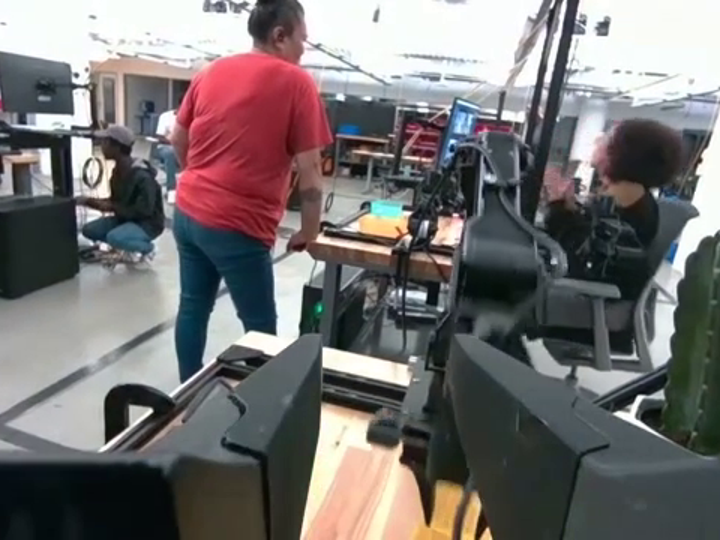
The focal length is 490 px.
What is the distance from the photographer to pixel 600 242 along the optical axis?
1.357 feet

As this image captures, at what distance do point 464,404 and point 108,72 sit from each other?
20.989ft

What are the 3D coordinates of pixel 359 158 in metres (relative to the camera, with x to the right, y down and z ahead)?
(-0.011, -1.287, 5.617)

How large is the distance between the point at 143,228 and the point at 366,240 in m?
2.43

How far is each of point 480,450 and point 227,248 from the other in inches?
67.72

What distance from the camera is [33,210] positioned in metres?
3.10

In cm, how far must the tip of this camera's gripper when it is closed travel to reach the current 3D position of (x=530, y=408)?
4.2

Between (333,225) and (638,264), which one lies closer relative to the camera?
(638,264)

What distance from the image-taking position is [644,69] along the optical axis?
4.50 m

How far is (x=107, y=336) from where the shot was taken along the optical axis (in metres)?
2.77

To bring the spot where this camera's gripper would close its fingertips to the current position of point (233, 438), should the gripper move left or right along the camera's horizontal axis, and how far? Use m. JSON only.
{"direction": "left", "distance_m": 0.024}

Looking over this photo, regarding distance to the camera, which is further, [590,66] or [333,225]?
[590,66]

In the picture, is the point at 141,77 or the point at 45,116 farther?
the point at 141,77

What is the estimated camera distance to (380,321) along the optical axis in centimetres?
287.8

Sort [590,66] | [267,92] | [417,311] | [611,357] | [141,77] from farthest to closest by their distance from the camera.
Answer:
1. [141,77]
2. [590,66]
3. [417,311]
4. [267,92]
5. [611,357]

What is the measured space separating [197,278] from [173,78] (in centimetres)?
445.3

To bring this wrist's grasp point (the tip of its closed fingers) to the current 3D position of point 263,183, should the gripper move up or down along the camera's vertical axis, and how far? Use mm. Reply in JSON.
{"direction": "up", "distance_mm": 318}

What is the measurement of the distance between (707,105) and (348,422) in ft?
17.02

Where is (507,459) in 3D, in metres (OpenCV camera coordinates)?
(0.024, 0.030, 0.078)

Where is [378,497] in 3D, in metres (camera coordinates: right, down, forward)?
(0.022, 0.274, 0.581)

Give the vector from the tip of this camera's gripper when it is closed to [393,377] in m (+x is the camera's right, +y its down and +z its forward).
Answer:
(0.051, 0.167, 0.738)

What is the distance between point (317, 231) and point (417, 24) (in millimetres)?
4084

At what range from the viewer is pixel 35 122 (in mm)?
3779

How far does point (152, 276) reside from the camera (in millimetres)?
3772

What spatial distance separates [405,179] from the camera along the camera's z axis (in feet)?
10.23

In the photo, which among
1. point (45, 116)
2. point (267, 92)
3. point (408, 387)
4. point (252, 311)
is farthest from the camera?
point (45, 116)

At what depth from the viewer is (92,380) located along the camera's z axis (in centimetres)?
233.5
